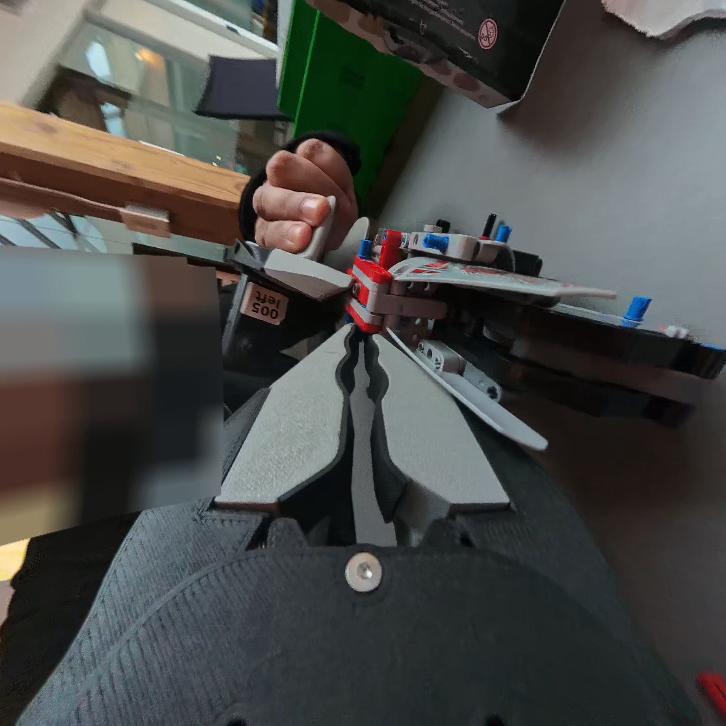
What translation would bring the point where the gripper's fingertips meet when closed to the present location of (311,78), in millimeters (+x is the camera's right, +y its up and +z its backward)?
(-44, 228, -107)

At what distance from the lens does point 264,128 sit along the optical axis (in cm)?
427.5

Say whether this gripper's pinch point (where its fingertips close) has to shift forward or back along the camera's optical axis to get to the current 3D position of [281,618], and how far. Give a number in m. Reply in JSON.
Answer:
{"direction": "back", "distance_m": 0.108}

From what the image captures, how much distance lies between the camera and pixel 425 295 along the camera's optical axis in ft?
0.40

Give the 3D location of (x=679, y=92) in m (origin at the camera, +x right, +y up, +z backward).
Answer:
(0.120, 0.102, -0.115)

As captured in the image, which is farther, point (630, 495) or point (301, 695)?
point (630, 495)

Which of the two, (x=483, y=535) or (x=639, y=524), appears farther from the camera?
(x=639, y=524)

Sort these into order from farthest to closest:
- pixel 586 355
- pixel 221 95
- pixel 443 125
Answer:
pixel 221 95 → pixel 443 125 → pixel 586 355

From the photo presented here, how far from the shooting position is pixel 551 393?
0.278ft

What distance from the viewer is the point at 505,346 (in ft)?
0.31

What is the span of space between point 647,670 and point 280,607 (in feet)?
0.17

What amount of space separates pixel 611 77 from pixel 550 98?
1.27 inches

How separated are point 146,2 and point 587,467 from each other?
6.03 metres

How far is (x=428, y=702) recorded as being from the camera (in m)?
0.04

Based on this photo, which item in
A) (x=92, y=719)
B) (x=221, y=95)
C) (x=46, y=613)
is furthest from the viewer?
(x=221, y=95)

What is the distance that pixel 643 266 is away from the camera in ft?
0.40

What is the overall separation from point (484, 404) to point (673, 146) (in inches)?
5.05

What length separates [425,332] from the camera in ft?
0.43

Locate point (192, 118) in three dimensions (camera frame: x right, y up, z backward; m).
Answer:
(-1.978, 2.838, -3.536)

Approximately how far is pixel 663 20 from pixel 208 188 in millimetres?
1087

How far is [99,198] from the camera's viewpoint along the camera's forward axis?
0.88m

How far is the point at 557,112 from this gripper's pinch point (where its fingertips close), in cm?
15.5

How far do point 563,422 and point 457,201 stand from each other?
17.1 cm

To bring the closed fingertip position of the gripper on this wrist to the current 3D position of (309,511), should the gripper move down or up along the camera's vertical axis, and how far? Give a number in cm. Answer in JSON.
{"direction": "down", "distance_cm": 4.7}

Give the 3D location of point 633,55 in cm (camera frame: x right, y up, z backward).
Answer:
(11.5, 13.1, -13.0)

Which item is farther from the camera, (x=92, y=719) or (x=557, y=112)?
(x=557, y=112)

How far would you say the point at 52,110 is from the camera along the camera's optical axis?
2.72m
